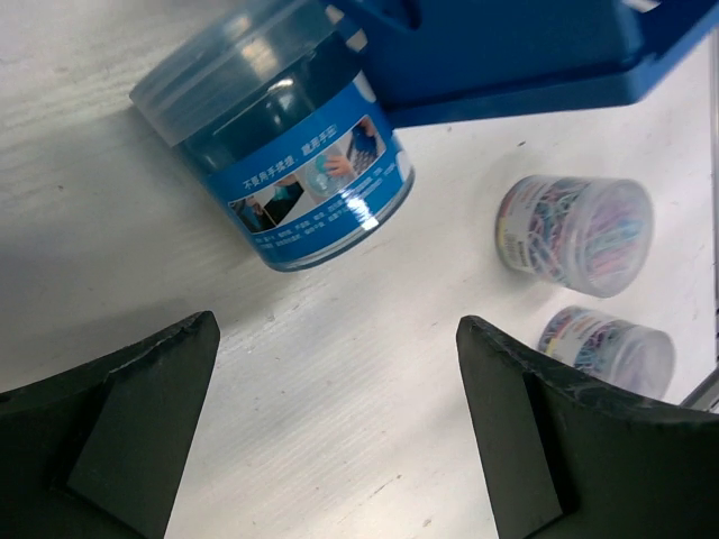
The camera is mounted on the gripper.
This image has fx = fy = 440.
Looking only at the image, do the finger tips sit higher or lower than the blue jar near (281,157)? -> Lower
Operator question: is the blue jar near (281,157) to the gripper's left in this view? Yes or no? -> Yes
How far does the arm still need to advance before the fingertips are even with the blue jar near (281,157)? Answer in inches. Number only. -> 0.8
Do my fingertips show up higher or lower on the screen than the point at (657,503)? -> Higher
